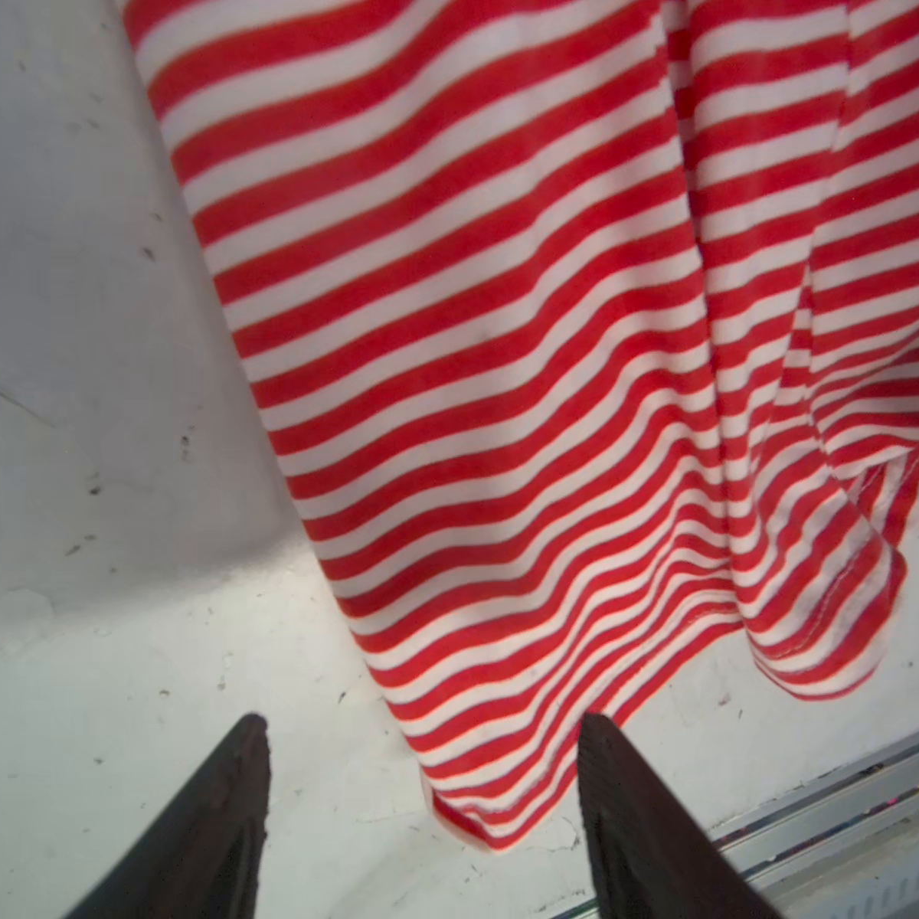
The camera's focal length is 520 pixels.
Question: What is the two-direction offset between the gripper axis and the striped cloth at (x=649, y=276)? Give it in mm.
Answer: right: 45, up: 71

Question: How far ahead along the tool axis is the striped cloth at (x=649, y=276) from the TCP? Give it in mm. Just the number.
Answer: 44

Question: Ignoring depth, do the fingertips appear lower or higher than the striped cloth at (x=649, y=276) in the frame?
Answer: lower

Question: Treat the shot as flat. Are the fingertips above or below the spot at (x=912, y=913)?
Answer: above

